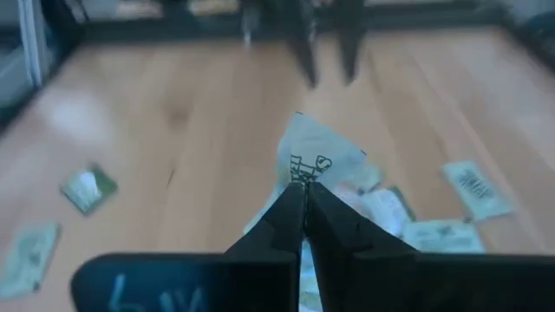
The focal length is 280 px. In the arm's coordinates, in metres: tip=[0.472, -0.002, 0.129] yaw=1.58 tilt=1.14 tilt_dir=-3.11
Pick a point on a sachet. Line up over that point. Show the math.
Sachet: at (314, 155)
Where the gripper would land: (301, 292)
Offset right in the picture ≈ 0.004 m
Offset up in the picture ≈ 0.013 m
Picture right, in the arm's axes = (cos(yaw), sin(yaw)) = (cos(1.58), sin(1.58)) = (-0.009, 1.000)
Picture up, in the arm's axes = (-sin(yaw), cos(yaw)) = (-1.000, -0.009)
Move = offset right · picture right + offset up · picture up = 0.004 · (-0.009, 1.000) + 0.013 · (-1.000, -0.009) = (-0.013, 0.004) m
Target = tip + move = (0.472, -0.002) + (-0.013, 0.004) = (0.459, 0.002) m
Distance to move = √((-0.013)² + 0.004²) = 0.014 m
Already lined up (within 0.02 m)? 0.014 < 0.02, so yes
